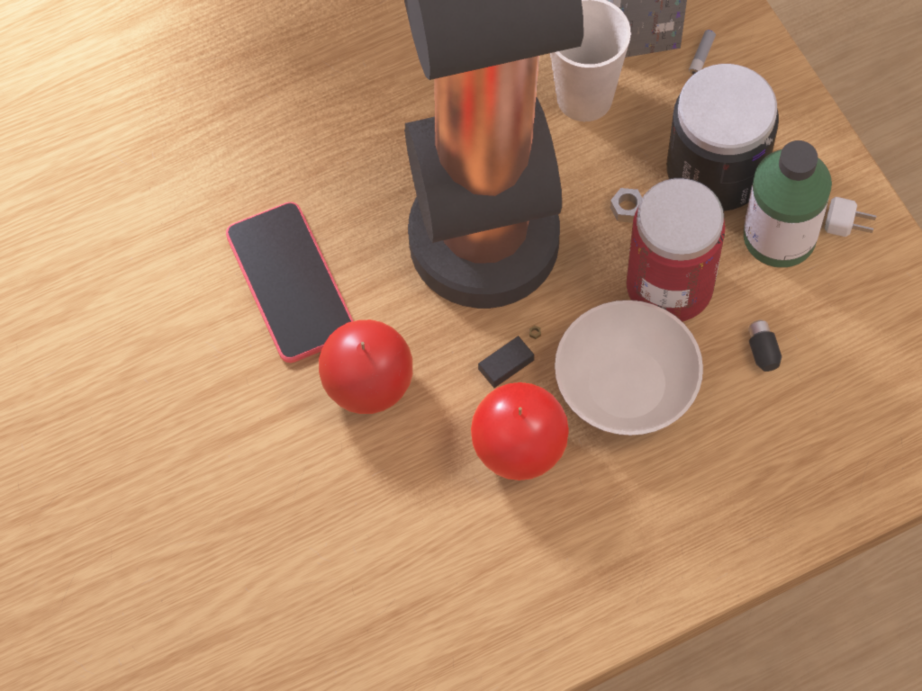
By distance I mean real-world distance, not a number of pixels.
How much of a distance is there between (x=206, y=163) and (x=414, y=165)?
0.25 metres

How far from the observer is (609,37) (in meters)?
1.88

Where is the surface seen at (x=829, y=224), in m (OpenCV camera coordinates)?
(0.313, -0.103, 1.850)

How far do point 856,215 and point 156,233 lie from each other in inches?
23.72

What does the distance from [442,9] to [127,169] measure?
1.842ft

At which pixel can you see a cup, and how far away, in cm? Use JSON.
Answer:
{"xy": [595, 81], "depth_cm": 184.4}

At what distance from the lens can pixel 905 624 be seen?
2.60 m

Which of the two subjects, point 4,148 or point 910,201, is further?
point 910,201

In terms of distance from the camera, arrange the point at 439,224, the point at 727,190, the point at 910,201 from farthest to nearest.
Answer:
1. the point at 910,201
2. the point at 727,190
3. the point at 439,224

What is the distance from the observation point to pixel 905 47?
2.94m

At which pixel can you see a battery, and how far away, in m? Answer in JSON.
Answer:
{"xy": [702, 51], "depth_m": 1.935}

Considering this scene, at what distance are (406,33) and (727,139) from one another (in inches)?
13.44

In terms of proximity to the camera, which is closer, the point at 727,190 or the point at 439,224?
the point at 439,224

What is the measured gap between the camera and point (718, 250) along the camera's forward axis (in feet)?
5.73

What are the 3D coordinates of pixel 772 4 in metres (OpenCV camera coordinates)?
(0.426, -0.465, 2.973)

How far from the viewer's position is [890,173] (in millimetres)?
2859

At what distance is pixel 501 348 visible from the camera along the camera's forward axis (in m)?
1.81

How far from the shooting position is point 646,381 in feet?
5.93

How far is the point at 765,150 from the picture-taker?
5.920 feet
